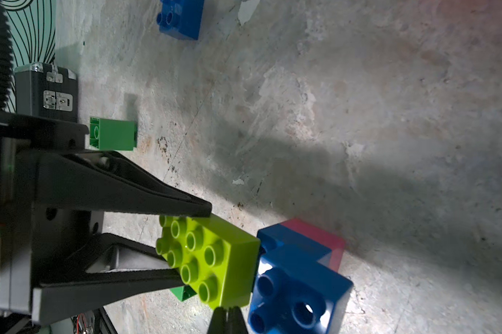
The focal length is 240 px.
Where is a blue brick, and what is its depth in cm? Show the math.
Position in the image: (182, 0)
Opposite edges: (161, 9), (202, 14)
Apparent size = √((202 - 161)² + (14 - 9)²) = 41 px
Physical size ≈ 3.6 cm
Distance = focal length · physical size / apparent size = 240 · 3.6 / 41 = 21.1 cm
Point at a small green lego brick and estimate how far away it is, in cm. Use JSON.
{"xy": [204, 247], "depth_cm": 11.6}
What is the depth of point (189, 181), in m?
0.222
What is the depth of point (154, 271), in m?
0.132
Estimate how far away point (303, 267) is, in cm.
9.4
